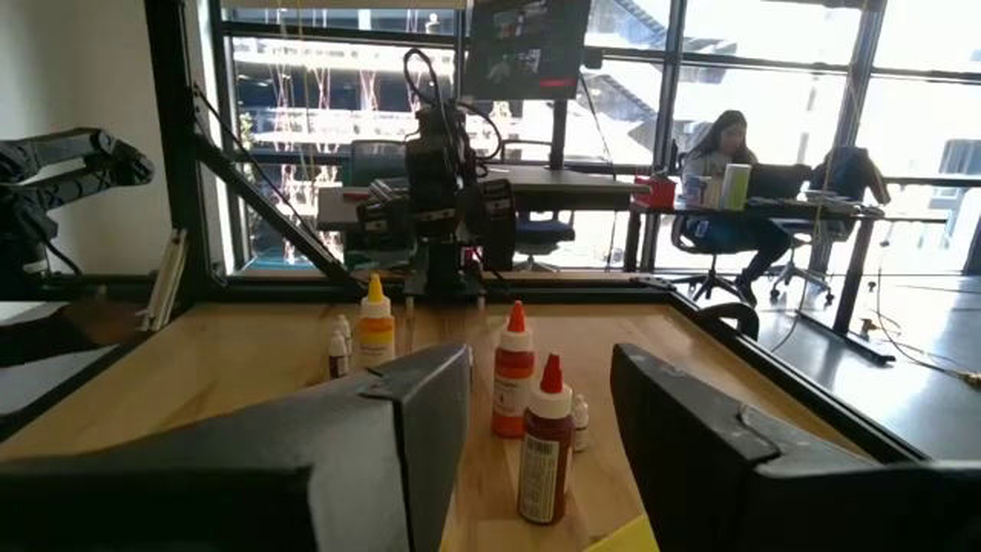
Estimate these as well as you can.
Your fingertips get to the red-capped bottle at (549, 428) if you move the hand 2.1 cm to the right, 14.7 cm down and 16.9 cm forward.
